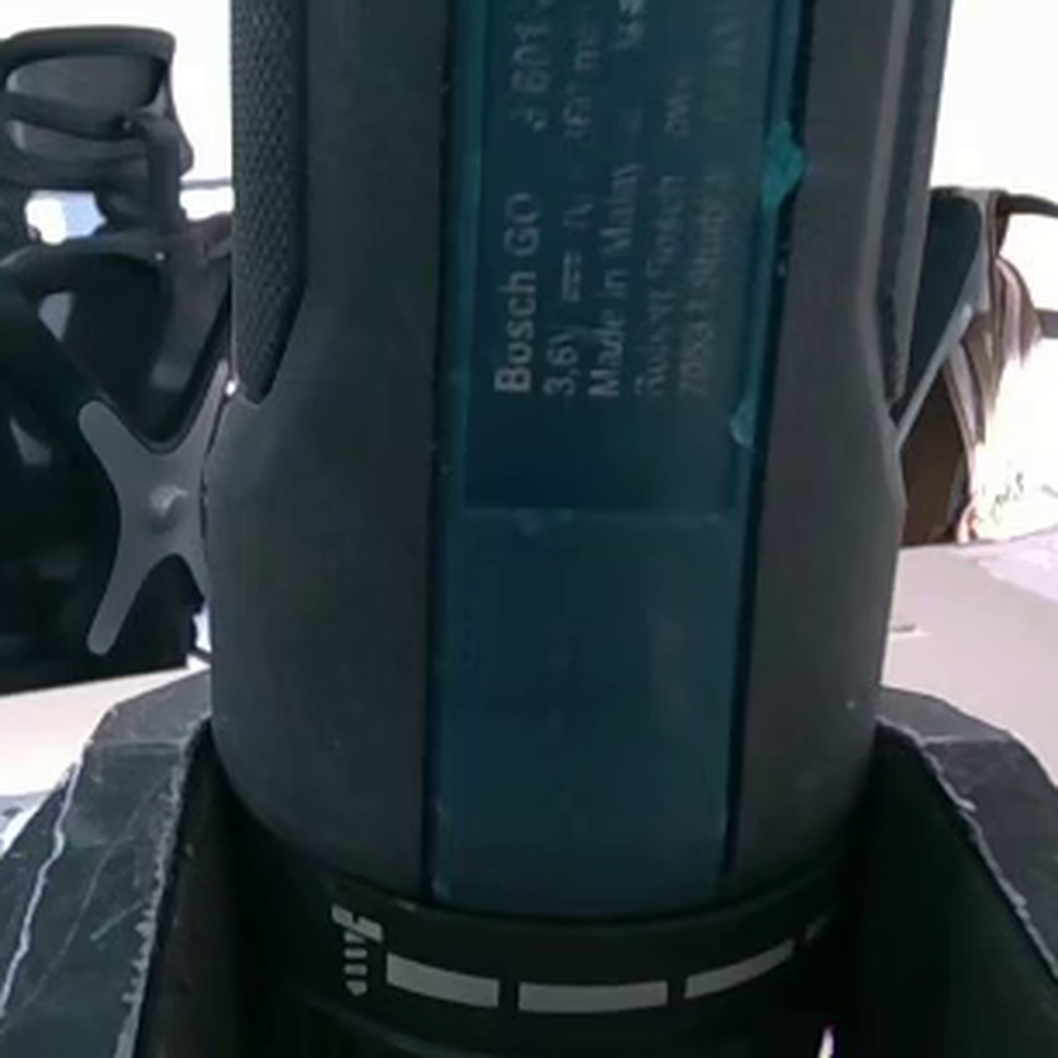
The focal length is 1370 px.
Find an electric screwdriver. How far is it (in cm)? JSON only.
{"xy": [589, 1], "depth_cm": 5.8}
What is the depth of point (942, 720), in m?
0.078
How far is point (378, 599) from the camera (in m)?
0.065
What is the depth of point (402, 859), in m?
0.068
